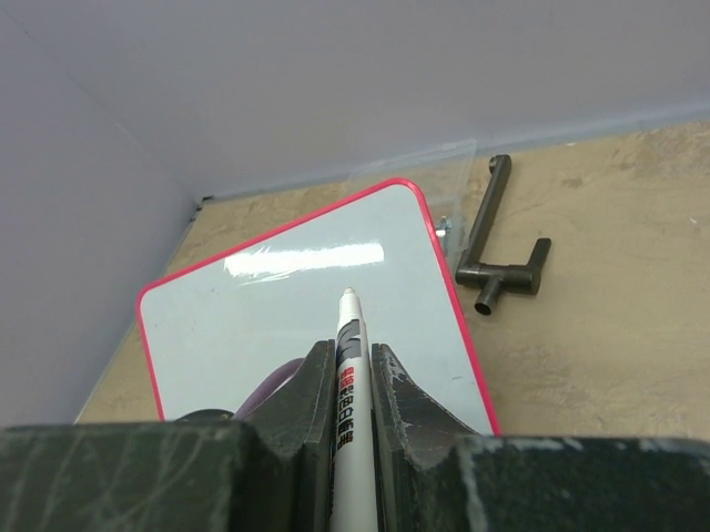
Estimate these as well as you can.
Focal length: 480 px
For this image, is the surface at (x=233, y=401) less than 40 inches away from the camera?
Yes.
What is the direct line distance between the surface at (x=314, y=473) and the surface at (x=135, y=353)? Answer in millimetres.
Approx. 812 millimetres.
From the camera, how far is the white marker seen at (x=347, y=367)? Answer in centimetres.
Approx. 12.6 centimetres.
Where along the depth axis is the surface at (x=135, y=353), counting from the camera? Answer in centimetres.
Approx. 79.1 centimetres.
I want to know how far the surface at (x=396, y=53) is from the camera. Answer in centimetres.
Approx. 60.9 centimetres.
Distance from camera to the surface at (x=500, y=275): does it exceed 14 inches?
Yes.
